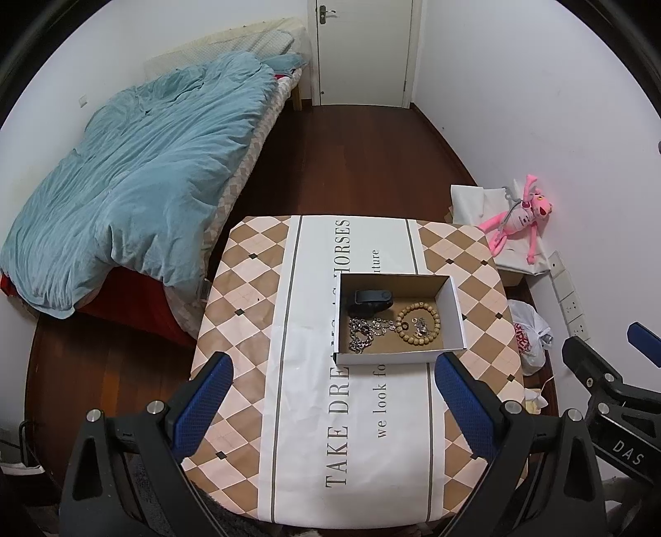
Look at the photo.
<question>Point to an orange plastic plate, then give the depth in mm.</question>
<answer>No orange plastic plate in view, so I can't say.</answer>
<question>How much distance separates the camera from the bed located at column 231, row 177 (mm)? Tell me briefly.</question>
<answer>Estimated at 620 millimetres.</answer>
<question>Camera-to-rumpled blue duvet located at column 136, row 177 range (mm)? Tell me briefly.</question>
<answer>378 millimetres, roughly.</answer>
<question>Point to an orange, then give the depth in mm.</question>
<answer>This photo doesn't show any orange.</answer>
